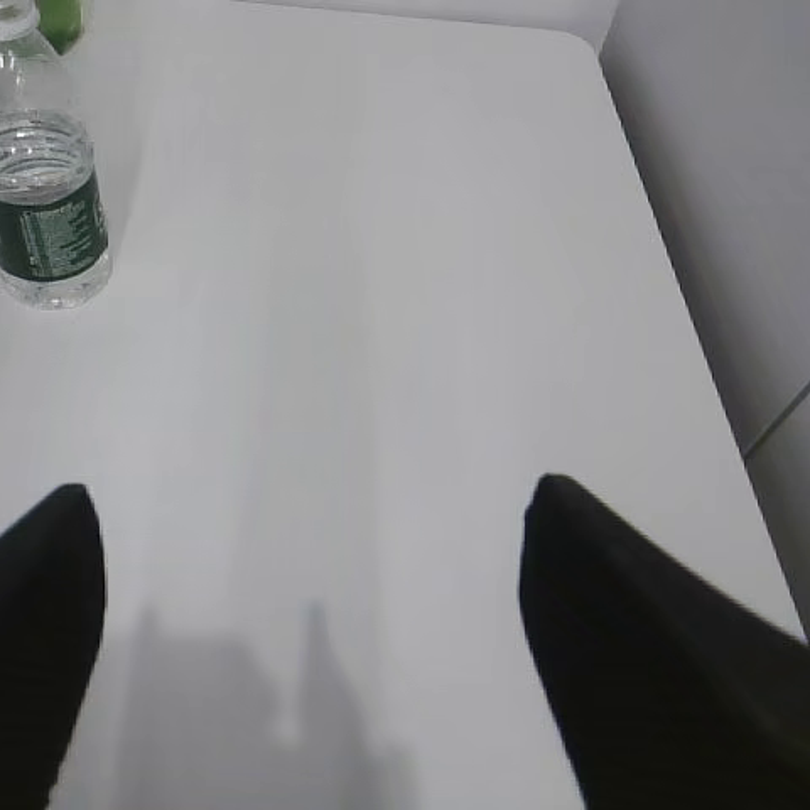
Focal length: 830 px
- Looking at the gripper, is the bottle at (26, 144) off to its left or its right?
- left
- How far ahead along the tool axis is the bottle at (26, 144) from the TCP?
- around 12.2 in
